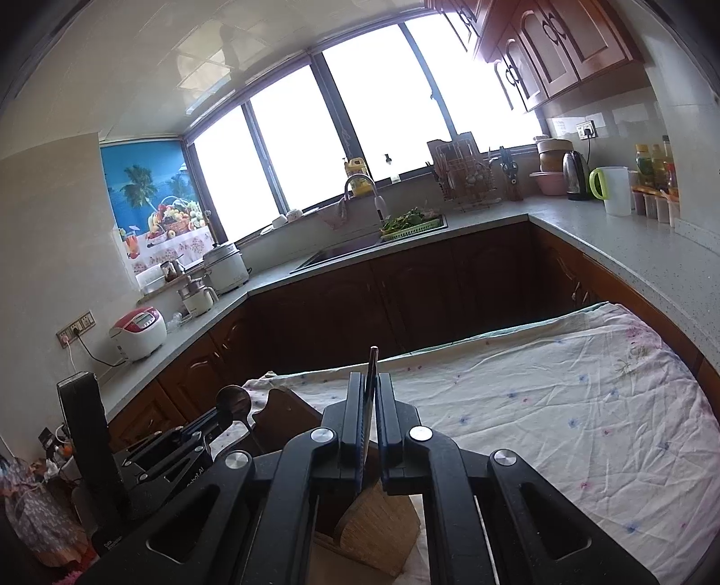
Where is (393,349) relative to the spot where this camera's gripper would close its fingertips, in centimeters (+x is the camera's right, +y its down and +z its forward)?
(13.7, 16.7, 123.7)

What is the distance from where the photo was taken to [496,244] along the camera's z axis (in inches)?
39.82

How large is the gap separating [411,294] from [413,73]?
1.48 m

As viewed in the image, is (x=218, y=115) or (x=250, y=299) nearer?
(x=250, y=299)

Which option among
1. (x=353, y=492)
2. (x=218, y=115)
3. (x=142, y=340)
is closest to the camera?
(x=353, y=492)

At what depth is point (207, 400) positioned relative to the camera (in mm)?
1025

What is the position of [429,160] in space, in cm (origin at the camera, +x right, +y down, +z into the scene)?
(38.8, -89.9, 148.5)

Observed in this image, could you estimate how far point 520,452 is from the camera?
235 mm

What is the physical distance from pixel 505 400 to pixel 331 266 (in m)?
1.02

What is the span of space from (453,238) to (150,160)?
7.247 feet

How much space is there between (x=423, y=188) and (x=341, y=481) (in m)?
1.61

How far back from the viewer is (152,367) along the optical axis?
0.82 meters

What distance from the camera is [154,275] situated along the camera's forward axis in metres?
1.37

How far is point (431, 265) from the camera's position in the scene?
3.690 feet

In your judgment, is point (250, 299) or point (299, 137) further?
point (299, 137)

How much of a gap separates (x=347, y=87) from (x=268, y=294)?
1.49 m

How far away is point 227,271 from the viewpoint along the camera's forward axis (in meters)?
1.62

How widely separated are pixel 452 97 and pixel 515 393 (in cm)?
181.3

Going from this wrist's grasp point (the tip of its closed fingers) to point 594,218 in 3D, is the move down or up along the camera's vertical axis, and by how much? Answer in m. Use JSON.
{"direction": "up", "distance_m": 0.330}

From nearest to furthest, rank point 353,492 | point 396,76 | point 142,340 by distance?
point 353,492 → point 142,340 → point 396,76

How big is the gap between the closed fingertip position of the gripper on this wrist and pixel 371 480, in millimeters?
70

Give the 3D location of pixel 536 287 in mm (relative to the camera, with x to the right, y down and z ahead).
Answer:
(736, -93, 1035)

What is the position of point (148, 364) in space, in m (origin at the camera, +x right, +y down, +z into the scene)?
(-0.911, 0.232, 0.882)

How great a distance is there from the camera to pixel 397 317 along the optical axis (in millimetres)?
1276

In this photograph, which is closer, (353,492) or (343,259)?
(353,492)

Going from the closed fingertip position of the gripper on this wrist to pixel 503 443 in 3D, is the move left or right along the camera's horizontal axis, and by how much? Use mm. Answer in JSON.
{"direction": "right", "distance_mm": 152}

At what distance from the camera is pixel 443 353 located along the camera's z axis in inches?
16.87
